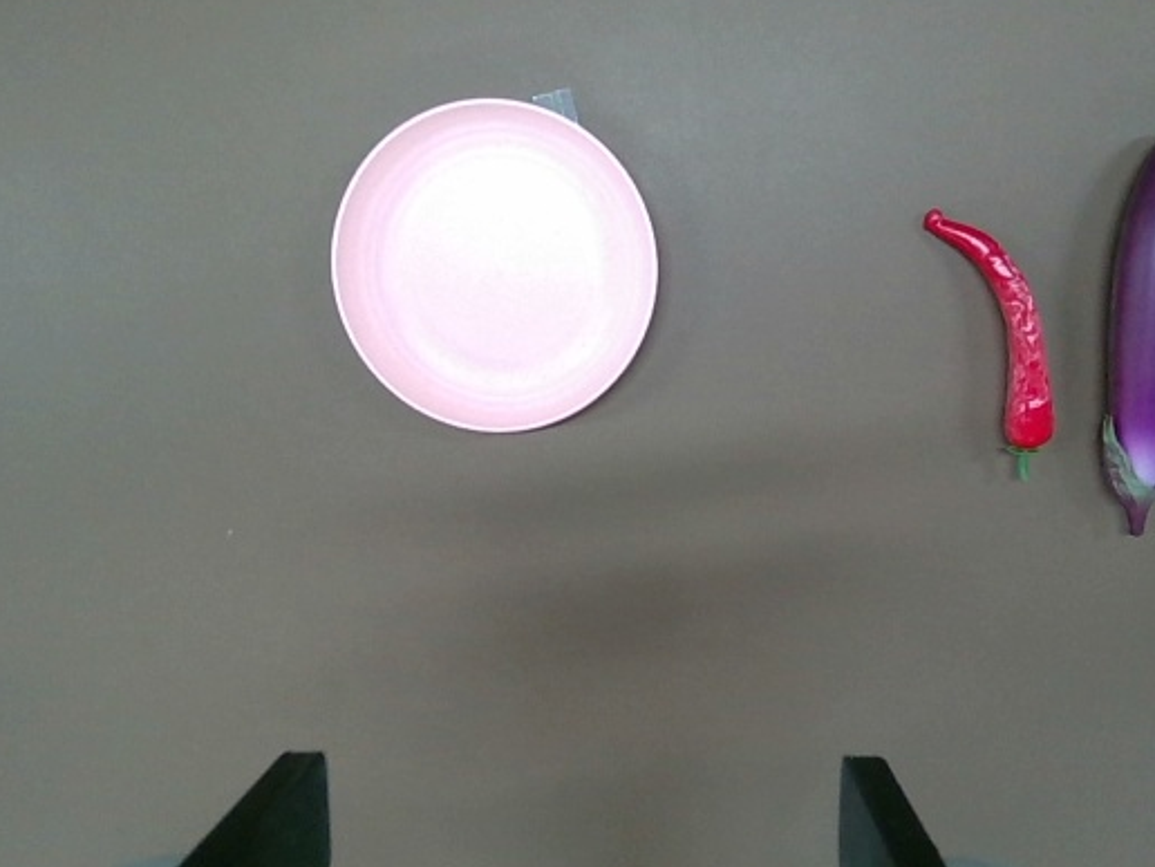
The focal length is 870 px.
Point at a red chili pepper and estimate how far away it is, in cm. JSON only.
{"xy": [1026, 397], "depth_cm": 53.7}
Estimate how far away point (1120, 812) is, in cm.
60.8
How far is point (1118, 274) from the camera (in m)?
0.523
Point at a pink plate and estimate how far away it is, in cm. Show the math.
Position in the image: (493, 240)
Edges: (495, 99), (495, 431)
Span in pixels = 431 - 99 = 332 px
True span: about 19.8 cm
Distance = focal length * true span / span in pixels = 870 * 19.8 / 332 = 51.9 cm
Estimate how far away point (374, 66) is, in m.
0.524
